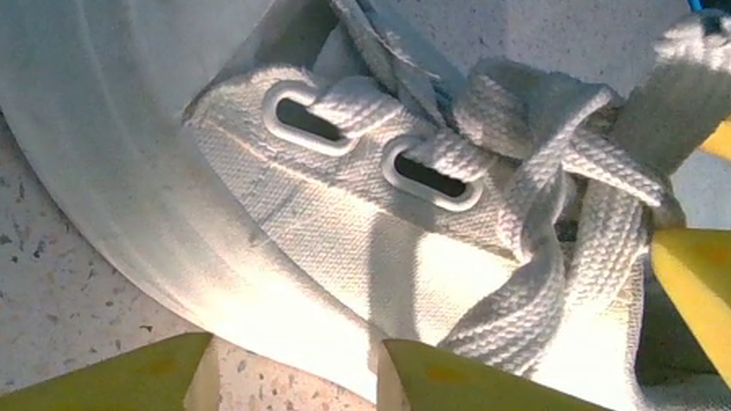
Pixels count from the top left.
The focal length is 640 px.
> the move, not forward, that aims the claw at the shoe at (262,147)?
left: 0.3 inches, then up: 0.4 inches
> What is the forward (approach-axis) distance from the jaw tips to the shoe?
~2.0 inches
